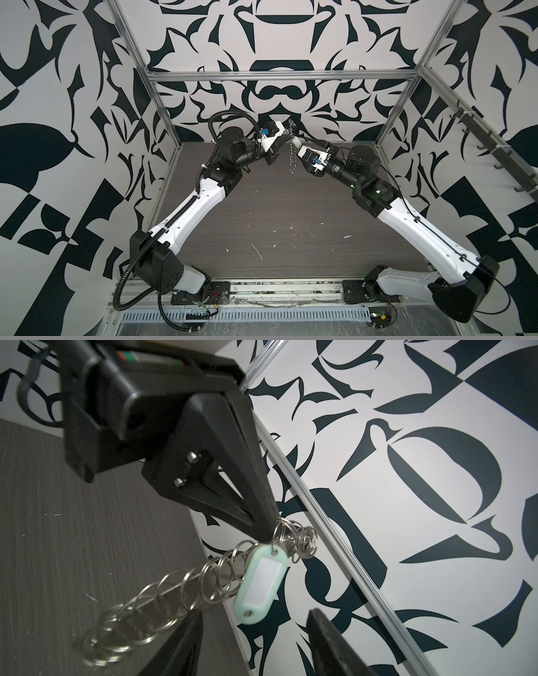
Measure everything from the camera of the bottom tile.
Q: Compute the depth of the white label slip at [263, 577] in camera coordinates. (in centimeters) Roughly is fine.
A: about 11 cm
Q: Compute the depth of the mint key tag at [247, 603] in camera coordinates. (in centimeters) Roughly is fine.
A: about 11 cm
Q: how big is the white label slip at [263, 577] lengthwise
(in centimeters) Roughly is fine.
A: about 3 cm
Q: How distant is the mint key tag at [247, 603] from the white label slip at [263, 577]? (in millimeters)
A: about 18 mm
